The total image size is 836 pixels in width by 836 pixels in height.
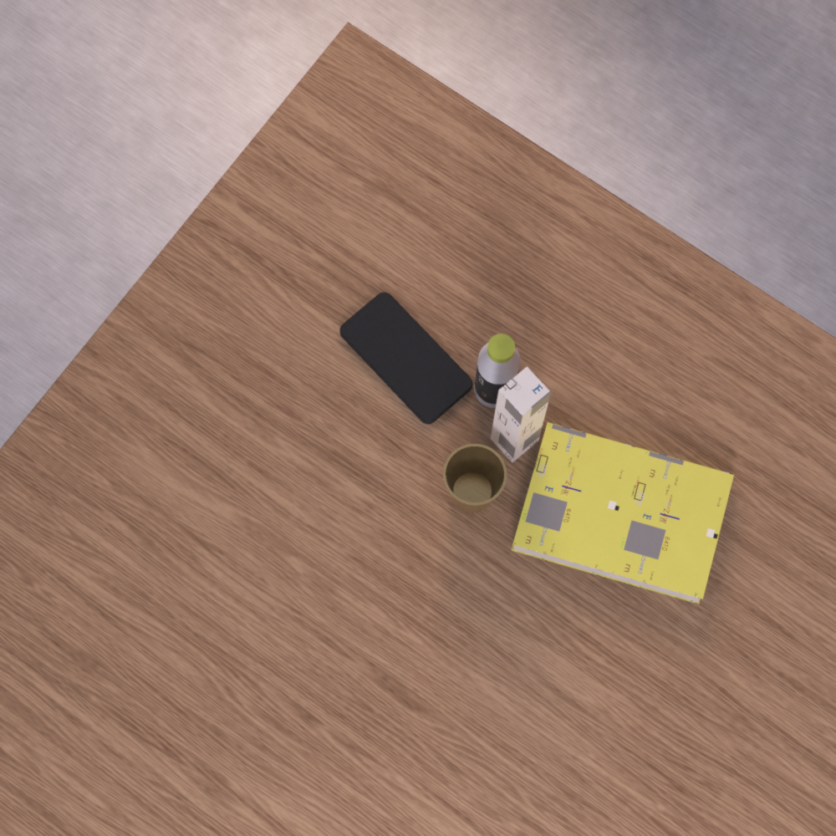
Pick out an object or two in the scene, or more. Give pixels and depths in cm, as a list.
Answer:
- box [519,414]: 202.0 cm
- cup [474,476]: 218.0 cm

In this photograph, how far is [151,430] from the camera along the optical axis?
219.6 cm

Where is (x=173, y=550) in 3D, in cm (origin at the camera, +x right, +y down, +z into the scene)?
(-27.8, 15.1, 215.4)

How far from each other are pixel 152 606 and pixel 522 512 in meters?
0.431

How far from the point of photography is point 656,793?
2080 mm

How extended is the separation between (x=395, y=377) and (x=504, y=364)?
6.75 inches

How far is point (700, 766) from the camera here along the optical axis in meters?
2.090

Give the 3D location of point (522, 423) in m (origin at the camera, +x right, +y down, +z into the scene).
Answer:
(0.113, 0.006, 2.048)

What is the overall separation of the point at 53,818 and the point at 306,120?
87.8 cm

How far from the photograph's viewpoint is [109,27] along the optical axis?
3.303 meters

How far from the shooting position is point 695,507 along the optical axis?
7.047 feet

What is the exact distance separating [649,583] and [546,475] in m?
0.169

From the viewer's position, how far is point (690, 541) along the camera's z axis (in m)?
2.136

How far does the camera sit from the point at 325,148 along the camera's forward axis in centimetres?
230.4

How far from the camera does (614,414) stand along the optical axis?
2.209 m
